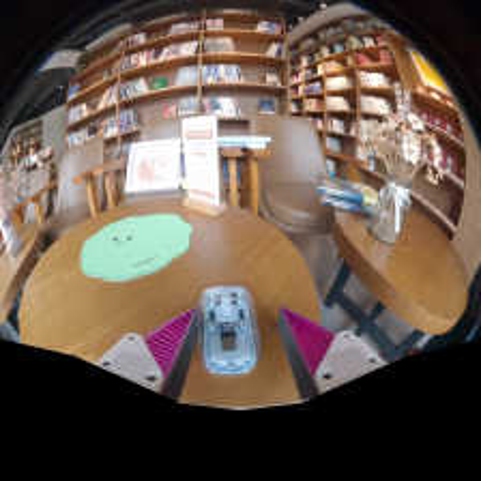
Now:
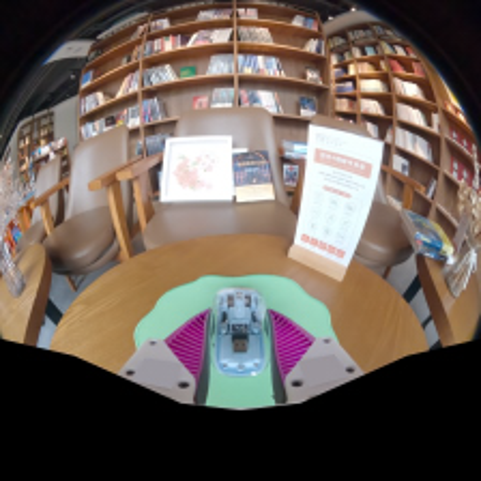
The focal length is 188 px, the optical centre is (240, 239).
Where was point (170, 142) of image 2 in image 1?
[134, 147]
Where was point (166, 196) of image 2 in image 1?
[130, 188]
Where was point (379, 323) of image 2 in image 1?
[237, 238]
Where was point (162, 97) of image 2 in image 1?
[136, 108]
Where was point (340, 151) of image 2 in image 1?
[197, 128]
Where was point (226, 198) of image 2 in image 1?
[174, 187]
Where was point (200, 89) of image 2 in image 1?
[170, 99]
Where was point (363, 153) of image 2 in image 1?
[208, 124]
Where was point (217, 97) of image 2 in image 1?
[183, 106]
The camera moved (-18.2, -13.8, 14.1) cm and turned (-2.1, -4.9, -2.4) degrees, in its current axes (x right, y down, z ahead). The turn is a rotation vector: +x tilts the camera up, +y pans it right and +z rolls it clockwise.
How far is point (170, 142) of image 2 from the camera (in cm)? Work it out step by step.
Match in image 1: (134, 147)
Lens distortion: too large to triangulate
Depth by eye: about 70.4 cm
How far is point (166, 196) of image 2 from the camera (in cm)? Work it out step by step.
Match in image 1: (130, 188)
Lens distortion: too large to triangulate
Depth by eye: about 71.5 cm
